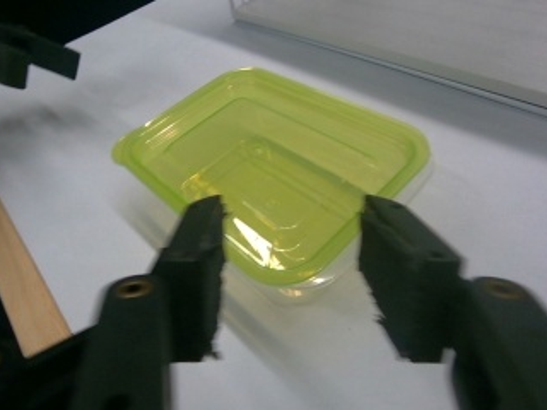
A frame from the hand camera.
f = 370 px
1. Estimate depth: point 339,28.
approximately 34.5 centimeters
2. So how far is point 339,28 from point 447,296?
approximately 32.7 centimeters
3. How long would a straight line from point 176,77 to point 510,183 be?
approximately 29.6 centimeters
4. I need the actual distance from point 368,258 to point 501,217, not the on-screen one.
approximately 14.7 centimeters
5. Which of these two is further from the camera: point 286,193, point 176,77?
point 176,77
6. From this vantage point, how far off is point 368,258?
approximately 9.5 centimeters
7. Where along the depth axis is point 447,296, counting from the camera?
approximately 7.4 centimeters
